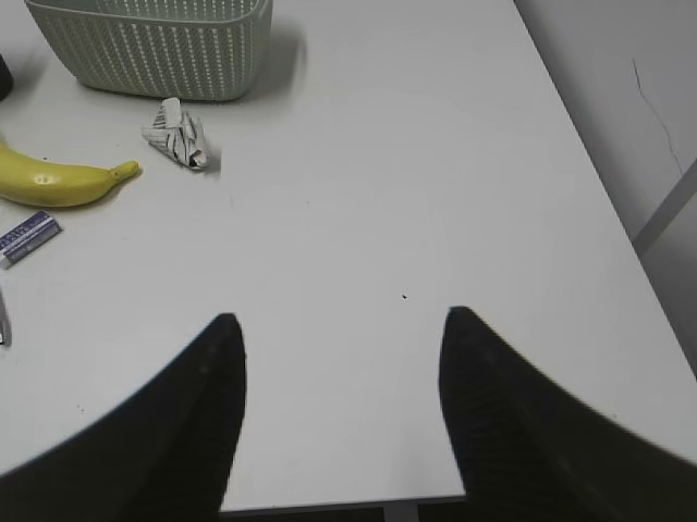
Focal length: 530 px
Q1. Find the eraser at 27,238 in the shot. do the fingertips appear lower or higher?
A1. The fingertips are lower in the shot.

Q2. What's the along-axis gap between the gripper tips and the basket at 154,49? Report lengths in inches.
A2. Looks like 15.1 inches.

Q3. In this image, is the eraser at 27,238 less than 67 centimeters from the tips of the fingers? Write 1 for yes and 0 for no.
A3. 1

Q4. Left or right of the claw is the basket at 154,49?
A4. It's left for the basket at 154,49.

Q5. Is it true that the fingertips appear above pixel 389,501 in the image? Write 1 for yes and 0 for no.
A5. 1.

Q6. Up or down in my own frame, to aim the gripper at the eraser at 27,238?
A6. Shift down.

